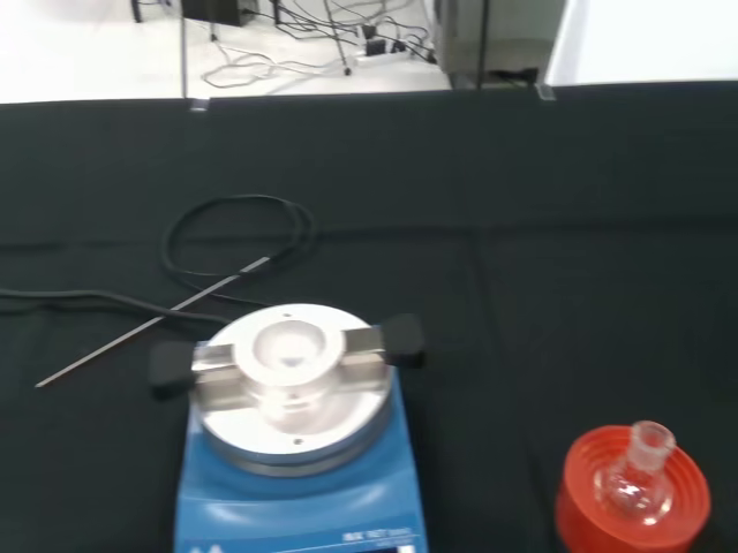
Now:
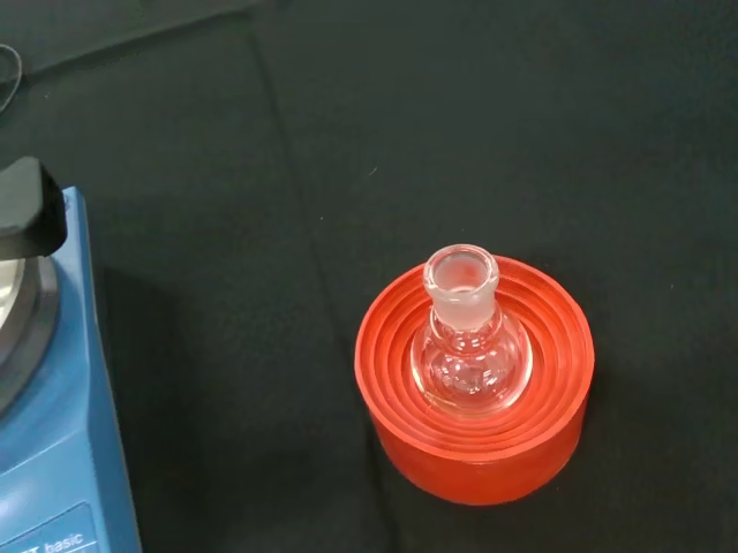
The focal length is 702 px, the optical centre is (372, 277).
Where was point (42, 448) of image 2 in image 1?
[386, 476]
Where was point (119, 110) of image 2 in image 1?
[382, 273]
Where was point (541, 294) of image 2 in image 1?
[680, 464]
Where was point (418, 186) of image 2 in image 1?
[586, 375]
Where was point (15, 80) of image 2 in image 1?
[309, 234]
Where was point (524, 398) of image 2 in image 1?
[659, 521]
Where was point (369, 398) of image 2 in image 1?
[574, 497]
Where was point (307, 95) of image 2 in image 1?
[511, 295]
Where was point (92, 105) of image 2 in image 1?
[364, 266]
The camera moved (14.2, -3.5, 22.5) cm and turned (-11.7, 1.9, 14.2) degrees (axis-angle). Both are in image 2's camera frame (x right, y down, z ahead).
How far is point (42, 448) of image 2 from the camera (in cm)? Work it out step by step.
Match in image 1: (386, 476)
Lens distortion: small
With the camera's turn undone = (386, 476) rotated by (11.7, -1.9, -14.2) degrees = (392, 323)
Shift in x = 392 - 42 = 350 px
Pixels from centre = 392 - 372 = 20 px
Depth = (focal length * move right - pixels from centre * move ahead) / shift = (702 * 14.2 - 20 * 22.5) / 350 = (9968.4 - 450) / 350 = 9518.4 / 350 = 27.2 cm
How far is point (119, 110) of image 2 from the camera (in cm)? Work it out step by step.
Match in image 1: (382, 273)
Lens distortion: small
With the camera's turn undone = (382, 273) rotated by (11.7, -1.9, -14.2) degrees = (340, 129)
Shift in x = 340 - 119 = 221 px
Pixels from centre = 340 - 372 = -32 px
Depth = (focal length * move right - pixels from centre * move ahead) / shift = (702 * 14.2 - (-32) * 22.5) / 221 = (9968.4 - (-720)) / 221 = 10688.4 / 221 = 48.4 cm
